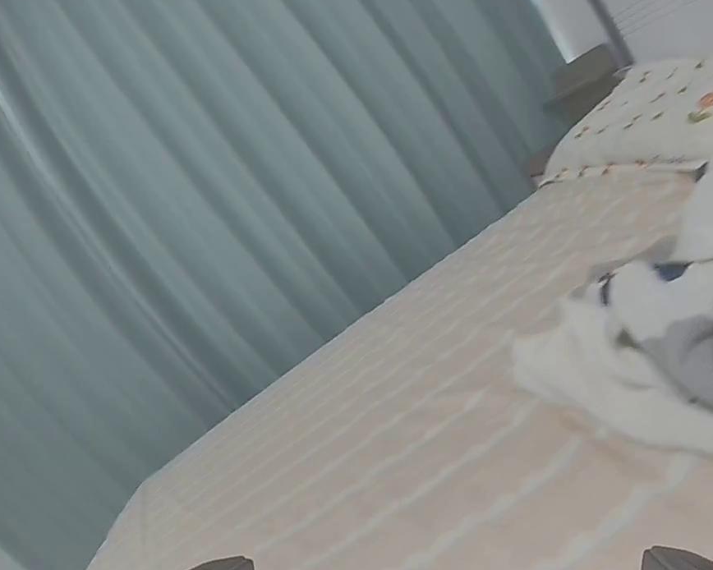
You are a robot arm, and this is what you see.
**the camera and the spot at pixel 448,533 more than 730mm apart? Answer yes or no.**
no

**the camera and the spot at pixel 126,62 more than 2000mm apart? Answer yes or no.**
no

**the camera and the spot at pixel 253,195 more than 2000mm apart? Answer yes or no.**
no

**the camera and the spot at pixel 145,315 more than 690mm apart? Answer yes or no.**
yes

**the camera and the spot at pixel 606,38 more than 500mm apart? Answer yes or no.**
yes

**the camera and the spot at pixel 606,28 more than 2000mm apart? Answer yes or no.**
no

